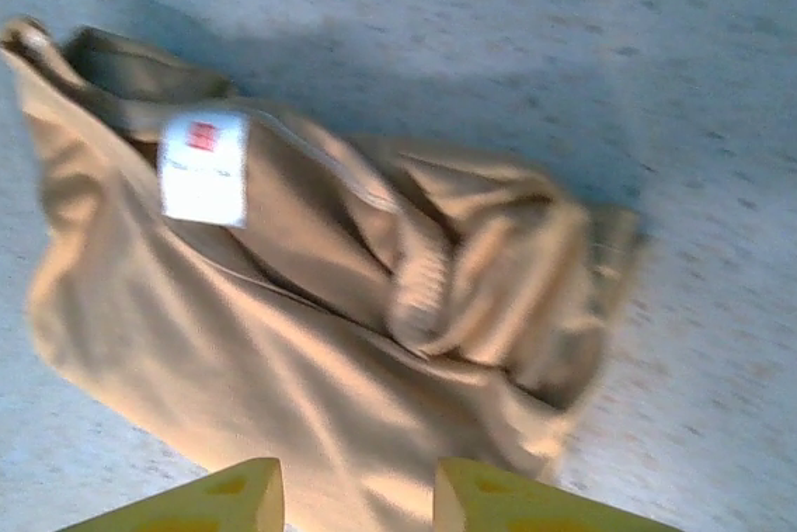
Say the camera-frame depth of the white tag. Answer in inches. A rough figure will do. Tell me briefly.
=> Estimated at 6 in.
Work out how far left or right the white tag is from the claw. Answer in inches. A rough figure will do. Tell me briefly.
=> 2 in to the left, approximately.
